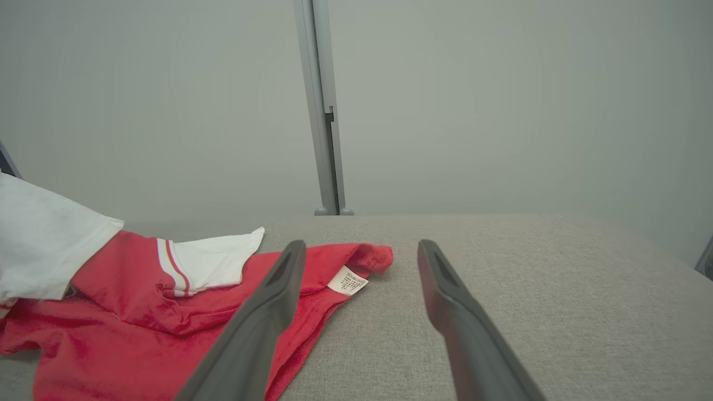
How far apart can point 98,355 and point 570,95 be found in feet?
2.710

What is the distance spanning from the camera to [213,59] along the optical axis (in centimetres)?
62.9

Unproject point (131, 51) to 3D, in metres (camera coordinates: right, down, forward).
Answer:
(-0.538, -0.409, 0.632)

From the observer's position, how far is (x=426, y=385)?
0.179 m

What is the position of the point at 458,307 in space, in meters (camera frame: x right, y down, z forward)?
(0.028, 0.023, 0.075)

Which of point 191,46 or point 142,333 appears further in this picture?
point 191,46

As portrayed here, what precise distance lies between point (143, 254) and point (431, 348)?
290mm

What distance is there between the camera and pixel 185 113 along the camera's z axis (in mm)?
689

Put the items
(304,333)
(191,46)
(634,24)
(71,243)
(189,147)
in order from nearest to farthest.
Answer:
(304,333), (71,243), (634,24), (191,46), (189,147)

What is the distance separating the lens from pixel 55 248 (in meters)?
0.239

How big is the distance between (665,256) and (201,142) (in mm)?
904

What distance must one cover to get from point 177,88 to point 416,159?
610mm

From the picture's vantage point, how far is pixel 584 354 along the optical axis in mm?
192

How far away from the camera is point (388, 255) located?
0.895 feet

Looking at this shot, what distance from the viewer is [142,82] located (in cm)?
66.2

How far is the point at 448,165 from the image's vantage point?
667 mm

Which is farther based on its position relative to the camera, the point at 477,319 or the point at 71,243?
the point at 71,243

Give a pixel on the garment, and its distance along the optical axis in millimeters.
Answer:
(138, 301), 230 millimeters
